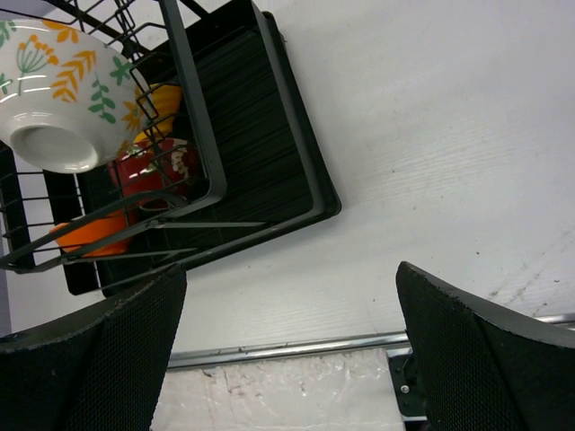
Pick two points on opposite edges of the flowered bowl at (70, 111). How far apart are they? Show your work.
Physical span ~ 9.7 cm
Edge pixels: (74, 29), (74, 172)
Span in pixels = 172 - 29 = 143 px
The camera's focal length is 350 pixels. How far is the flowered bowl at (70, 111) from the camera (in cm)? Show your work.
Distance = focal length * physical span / span in pixels = 350 * 9.7 / 143 = 23.7 cm
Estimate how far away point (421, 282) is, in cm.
12.1
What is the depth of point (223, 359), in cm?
52.7
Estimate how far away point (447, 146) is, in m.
0.418
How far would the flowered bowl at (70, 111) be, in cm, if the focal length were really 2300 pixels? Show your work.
Distance = focal length * physical span / span in pixels = 2300 * 9.7 / 143 = 156.0 cm
